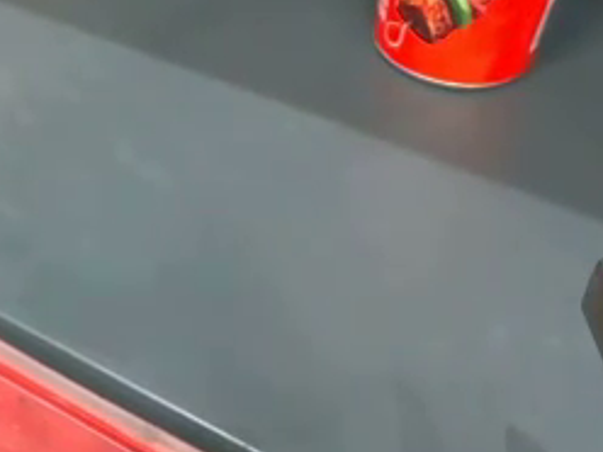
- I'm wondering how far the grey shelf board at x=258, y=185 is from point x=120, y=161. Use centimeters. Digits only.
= 5.4
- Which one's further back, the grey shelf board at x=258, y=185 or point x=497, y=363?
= grey shelf board at x=258, y=185
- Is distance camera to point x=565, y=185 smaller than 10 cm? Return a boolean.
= False
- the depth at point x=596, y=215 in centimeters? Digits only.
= 30.2
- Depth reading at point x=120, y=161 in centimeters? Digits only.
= 30.0
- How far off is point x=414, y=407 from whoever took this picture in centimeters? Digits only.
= 23.5
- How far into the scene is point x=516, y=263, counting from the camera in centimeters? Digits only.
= 28.0
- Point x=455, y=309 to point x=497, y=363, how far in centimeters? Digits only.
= 2.3
